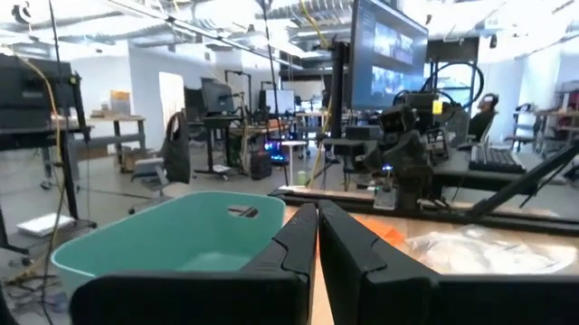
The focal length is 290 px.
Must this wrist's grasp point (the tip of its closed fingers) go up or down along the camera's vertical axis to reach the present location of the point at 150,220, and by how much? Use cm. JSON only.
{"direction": "down", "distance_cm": 6.2}

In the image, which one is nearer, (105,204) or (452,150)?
(452,150)

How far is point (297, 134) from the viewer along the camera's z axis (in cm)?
498.7

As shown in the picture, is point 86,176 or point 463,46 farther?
point 463,46

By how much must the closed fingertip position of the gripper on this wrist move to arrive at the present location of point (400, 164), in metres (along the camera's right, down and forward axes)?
(0.182, -0.020, 0.408)

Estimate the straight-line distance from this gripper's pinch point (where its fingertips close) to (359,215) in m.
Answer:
0.659

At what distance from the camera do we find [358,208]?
2.474ft

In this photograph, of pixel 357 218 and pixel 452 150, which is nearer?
pixel 357 218

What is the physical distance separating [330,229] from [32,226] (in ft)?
10.700

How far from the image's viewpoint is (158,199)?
3.271 meters

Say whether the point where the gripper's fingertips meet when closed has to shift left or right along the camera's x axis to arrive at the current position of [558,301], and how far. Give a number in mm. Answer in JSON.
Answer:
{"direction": "right", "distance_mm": 22}

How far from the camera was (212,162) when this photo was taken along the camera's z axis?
459.1 cm

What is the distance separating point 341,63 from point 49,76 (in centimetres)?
220.7

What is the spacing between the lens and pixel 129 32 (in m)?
4.834

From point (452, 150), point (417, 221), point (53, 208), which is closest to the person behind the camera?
point (417, 221)

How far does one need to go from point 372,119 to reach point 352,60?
0.855ft

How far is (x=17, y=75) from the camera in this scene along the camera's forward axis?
78.64 inches

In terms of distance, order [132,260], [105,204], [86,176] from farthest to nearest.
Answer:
[86,176]
[105,204]
[132,260]

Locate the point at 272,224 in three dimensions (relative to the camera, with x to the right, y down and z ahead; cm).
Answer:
(-3.1, 9.7, 48.2)

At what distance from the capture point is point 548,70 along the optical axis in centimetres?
476.7

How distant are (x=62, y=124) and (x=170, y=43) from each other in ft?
11.281

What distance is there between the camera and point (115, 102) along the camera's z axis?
170.53 inches

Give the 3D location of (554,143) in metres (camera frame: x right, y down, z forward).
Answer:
(4.146, -0.350, 4.578)

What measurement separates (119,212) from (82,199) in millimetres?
708

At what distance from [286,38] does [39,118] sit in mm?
4194

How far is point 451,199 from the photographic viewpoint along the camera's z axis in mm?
958

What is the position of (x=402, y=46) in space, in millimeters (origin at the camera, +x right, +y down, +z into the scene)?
(481, -518, 1268)
